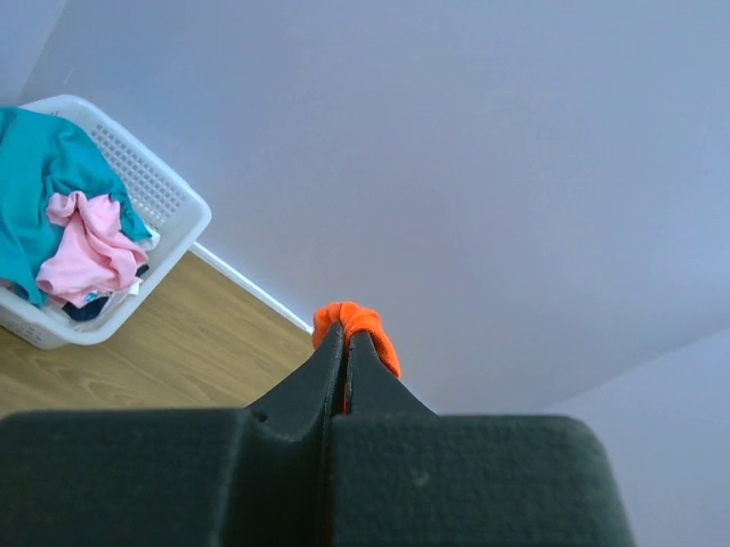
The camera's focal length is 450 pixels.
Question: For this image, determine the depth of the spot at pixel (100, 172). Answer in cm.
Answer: 54.2 cm

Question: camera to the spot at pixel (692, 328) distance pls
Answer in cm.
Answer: 91.3 cm

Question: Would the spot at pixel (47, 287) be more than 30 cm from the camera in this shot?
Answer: yep

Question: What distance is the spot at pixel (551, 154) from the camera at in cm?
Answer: 70.0 cm

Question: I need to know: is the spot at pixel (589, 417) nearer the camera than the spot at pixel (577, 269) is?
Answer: nope

